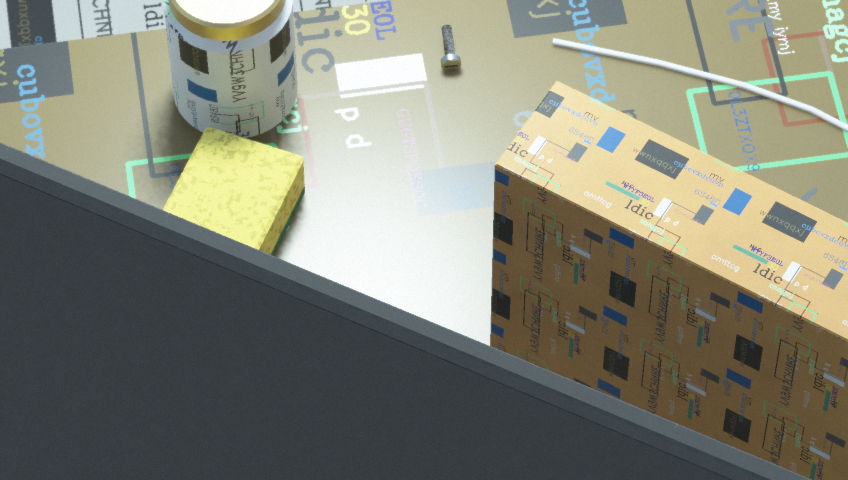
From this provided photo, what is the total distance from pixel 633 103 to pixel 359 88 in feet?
0.505

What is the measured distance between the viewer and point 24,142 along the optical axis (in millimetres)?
1835

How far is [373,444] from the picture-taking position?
128.8cm

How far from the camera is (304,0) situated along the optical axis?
284.9 cm

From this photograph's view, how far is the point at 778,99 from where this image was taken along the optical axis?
1846mm

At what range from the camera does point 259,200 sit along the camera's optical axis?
1772 mm

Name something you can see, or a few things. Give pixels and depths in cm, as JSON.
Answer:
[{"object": "bolt", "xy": [449, 51], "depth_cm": 185.8}]

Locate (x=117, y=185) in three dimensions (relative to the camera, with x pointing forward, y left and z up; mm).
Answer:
(1818, 169, 30)

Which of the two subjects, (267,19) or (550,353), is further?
(267,19)

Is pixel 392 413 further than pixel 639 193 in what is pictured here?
No

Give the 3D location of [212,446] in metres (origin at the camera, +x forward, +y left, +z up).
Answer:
(1.355, 0.087, -0.085)

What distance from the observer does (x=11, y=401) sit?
1.411 metres

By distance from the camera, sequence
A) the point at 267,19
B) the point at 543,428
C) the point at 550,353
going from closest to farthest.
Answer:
the point at 543,428 < the point at 550,353 < the point at 267,19

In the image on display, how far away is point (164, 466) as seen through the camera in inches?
54.79

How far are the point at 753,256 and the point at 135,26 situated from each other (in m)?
1.477

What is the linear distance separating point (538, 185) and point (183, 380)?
0.207 meters

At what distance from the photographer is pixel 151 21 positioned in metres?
2.837

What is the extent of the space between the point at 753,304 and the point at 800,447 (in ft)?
0.324
